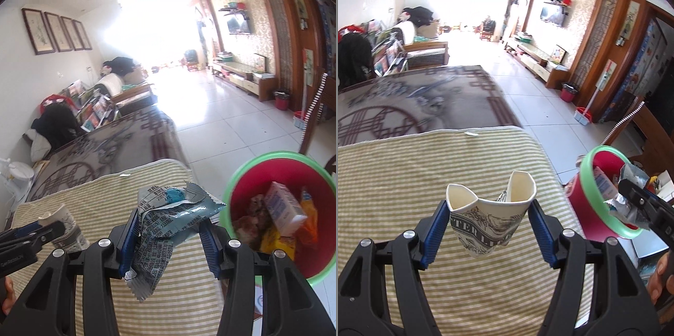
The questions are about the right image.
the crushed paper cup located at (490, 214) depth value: 0.10 meters
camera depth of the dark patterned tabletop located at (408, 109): 0.35 meters
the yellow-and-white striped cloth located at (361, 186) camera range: 0.21 meters
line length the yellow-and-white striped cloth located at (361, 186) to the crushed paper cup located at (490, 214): 0.28 meters
